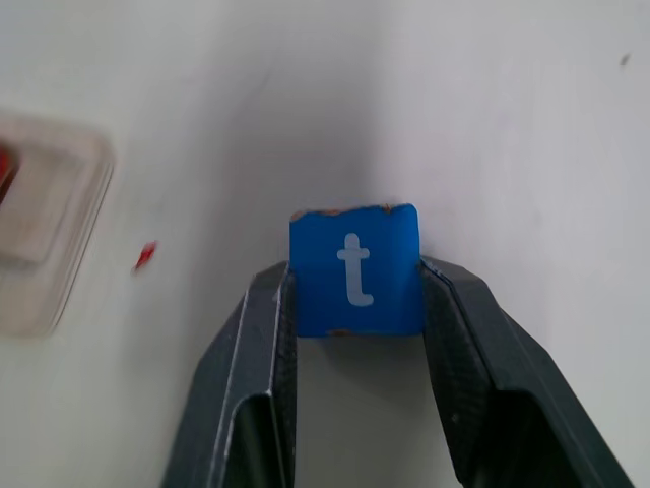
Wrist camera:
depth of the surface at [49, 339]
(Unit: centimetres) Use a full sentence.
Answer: The surface at [49, 339] is at a depth of 10.8 centimetres.
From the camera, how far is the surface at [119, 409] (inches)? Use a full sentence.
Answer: The distance between the lens and the surface at [119, 409] is 4.0 inches.
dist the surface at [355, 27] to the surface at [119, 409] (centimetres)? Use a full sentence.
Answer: A straight line from the surface at [355, 27] to the surface at [119, 409] would be 12.4 centimetres long.
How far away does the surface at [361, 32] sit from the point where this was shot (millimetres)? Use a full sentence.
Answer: The surface at [361, 32] lies at roughly 117 millimetres from the camera.
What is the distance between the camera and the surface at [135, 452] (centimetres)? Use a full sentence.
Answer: The surface at [135, 452] sits 10.0 centimetres from the camera.
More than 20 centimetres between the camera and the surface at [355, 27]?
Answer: No
